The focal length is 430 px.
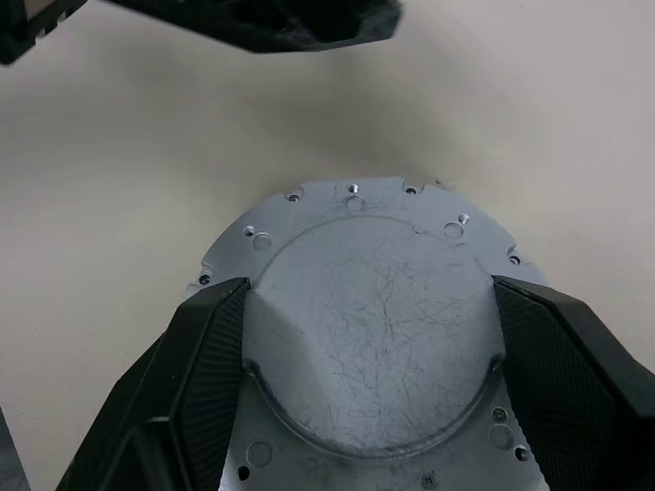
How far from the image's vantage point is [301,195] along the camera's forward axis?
0.110 meters

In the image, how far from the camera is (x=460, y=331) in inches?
3.57

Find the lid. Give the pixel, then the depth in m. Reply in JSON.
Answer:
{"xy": [372, 344], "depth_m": 0.089}

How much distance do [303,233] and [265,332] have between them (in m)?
0.025

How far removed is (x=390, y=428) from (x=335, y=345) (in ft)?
0.063

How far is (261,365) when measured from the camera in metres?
0.087

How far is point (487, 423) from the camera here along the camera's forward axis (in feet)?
0.276

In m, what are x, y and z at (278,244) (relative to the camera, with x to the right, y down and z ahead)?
(-0.012, 0.000, 0.102)

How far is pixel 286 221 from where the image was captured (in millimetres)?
106

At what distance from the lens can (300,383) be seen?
8.5 centimetres

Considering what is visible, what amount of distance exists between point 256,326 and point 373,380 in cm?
2.7

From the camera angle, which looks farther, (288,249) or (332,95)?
(332,95)

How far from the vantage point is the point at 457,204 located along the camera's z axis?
111 mm

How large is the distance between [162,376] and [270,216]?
54 millimetres

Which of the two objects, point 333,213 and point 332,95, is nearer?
point 333,213

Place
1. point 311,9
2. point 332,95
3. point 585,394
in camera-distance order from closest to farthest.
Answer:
1. point 585,394
2. point 311,9
3. point 332,95

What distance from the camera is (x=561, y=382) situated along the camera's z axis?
69 mm

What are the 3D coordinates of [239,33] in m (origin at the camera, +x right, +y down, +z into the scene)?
(-0.019, -0.045, 0.090)
